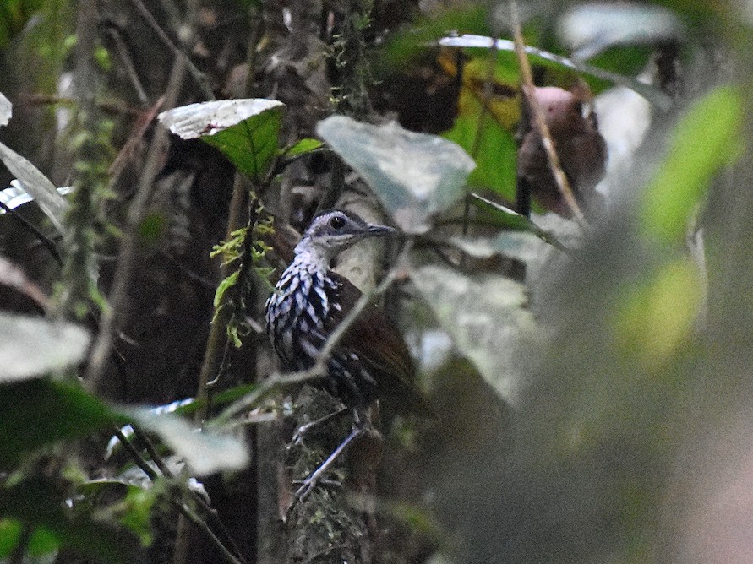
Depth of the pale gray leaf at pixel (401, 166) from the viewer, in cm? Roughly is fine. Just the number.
67
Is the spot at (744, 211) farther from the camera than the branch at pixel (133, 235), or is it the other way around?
branch at pixel (133, 235)
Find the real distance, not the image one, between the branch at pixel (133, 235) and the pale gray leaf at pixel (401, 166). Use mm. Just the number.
114
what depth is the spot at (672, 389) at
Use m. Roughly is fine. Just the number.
0.52
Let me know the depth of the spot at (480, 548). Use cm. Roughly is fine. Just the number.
54
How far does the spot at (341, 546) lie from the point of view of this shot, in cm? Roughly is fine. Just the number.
95
